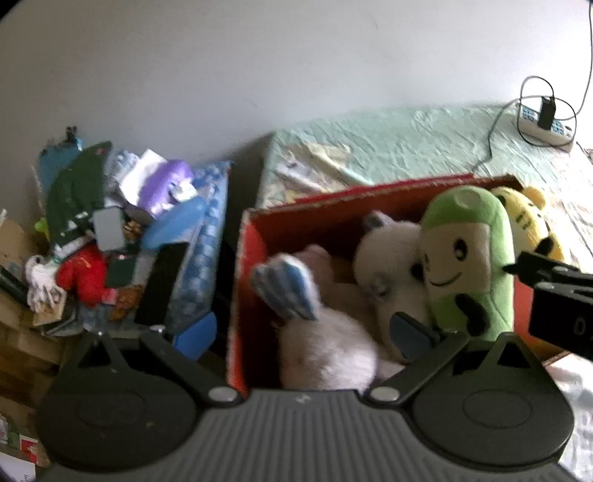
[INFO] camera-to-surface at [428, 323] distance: 17.8 cm
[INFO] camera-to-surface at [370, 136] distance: 51.8 cm
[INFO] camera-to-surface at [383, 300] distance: 21.1 cm
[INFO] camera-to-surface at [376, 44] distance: 44.1 cm
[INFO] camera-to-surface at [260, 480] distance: 3.4 cm
